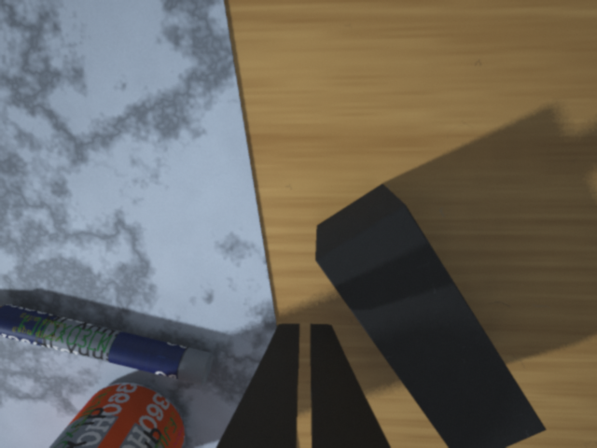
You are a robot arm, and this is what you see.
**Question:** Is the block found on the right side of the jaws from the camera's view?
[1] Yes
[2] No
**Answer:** [1] Yes

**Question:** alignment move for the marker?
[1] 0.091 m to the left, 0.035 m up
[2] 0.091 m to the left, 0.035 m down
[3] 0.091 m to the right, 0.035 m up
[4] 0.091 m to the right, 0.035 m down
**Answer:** [2] 0.091 m to the left, 0.035 m down

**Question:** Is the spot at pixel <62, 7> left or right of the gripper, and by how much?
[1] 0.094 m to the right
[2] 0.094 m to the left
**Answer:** [2] 0.094 m to the left

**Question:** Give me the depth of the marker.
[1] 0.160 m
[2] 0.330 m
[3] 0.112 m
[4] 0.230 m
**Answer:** [1] 0.160 m

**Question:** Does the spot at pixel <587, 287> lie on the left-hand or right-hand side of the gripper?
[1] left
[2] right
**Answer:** [2] right

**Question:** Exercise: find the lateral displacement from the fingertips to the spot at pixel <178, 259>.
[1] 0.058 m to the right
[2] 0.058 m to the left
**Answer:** [2] 0.058 m to the left

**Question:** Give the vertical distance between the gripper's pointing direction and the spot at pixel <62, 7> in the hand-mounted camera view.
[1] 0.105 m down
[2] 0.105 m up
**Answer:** [2] 0.105 m up

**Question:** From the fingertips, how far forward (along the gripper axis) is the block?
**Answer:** 0.006 m.

